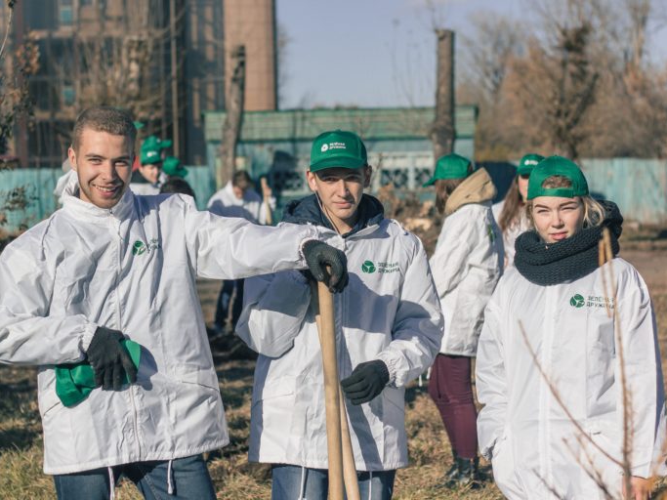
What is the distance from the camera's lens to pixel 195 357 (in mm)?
3475

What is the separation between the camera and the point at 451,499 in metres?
5.68

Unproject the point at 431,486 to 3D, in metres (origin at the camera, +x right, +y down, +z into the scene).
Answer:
(0.55, 1.33, 5.98)

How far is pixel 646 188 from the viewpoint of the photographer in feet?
94.0

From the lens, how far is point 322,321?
3.37 m

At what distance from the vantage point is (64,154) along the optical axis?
21.5 m

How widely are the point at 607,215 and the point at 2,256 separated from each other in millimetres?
2011

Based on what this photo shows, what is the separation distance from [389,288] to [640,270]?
49.3ft

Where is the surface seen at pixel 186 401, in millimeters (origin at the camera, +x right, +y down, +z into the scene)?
(-476, 490, 3421)

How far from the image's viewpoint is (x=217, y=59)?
115 ft

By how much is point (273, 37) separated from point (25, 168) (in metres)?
9.91

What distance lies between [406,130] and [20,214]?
932cm

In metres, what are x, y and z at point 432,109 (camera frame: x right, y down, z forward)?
(2.28, -3.24, 24.55)

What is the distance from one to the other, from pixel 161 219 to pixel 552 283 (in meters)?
1.31

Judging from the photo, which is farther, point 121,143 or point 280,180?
point 280,180

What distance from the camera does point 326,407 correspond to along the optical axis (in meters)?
3.35

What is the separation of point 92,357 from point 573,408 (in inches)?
59.9

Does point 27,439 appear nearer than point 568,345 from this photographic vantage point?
No

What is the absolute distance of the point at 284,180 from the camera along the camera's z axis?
24930 millimetres

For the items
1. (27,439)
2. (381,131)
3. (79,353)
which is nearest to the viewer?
(79,353)

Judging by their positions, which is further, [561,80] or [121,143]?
[561,80]

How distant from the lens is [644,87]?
3917 centimetres

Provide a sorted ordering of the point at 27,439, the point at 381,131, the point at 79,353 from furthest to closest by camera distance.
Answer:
the point at 381,131 > the point at 27,439 > the point at 79,353
